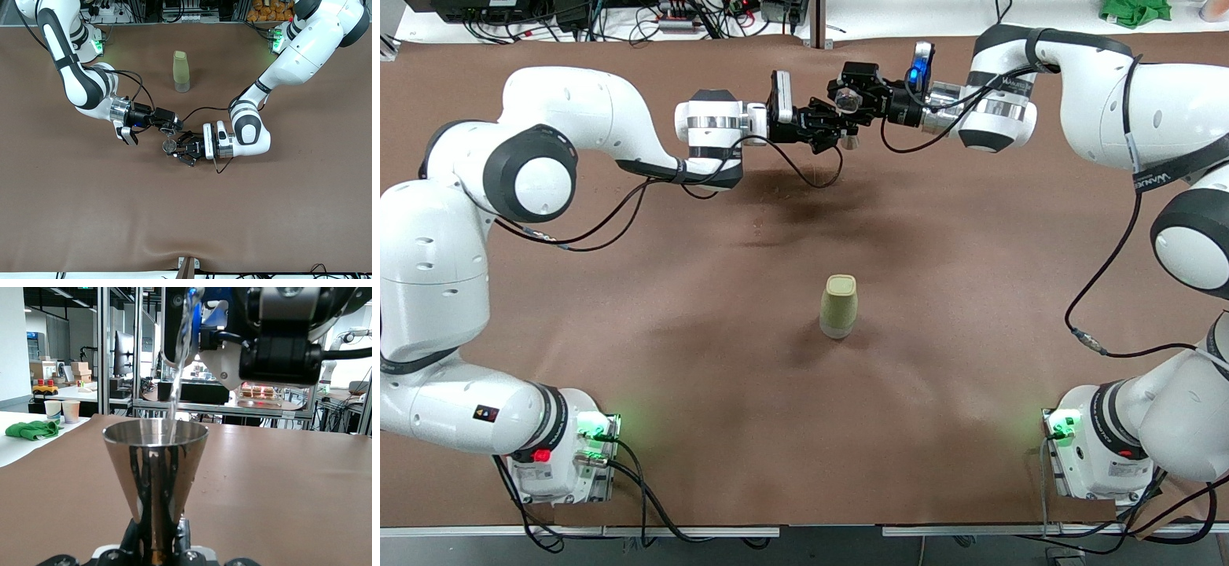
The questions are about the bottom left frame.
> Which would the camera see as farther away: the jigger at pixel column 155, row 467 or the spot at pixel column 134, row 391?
It's the spot at pixel column 134, row 391.
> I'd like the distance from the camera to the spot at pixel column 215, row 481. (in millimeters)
Depth: 659 millimeters.
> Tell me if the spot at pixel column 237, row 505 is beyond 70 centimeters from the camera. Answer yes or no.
No.
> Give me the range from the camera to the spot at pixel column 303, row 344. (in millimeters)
It's roughly 163 millimeters from the lens.
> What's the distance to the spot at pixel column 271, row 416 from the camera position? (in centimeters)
Roughly 187.3 centimeters from the viewpoint.
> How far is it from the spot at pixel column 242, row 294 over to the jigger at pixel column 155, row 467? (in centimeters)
Approximately 13.2 centimeters.
